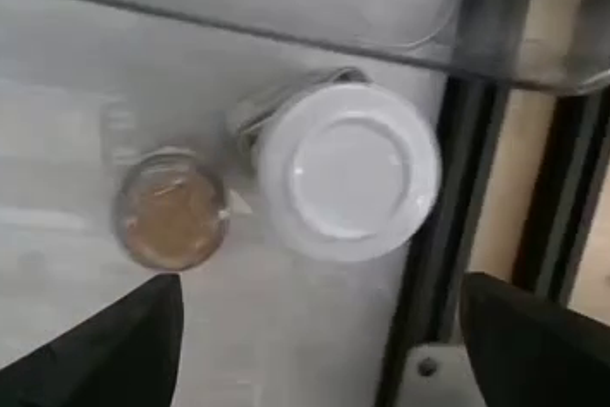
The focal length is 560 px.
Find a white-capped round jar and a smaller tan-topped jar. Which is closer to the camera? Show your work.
White-capped round jar: pixel (349, 169), depth ≈ 13.3 cm
Smaller tan-topped jar: pixel (170, 212), depth ≈ 18.3 cm
Compare the depths: 13.3 < 18.3
Answer: white-capped round jar
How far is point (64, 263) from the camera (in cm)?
23.7
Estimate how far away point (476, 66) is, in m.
0.235
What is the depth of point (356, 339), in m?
0.262
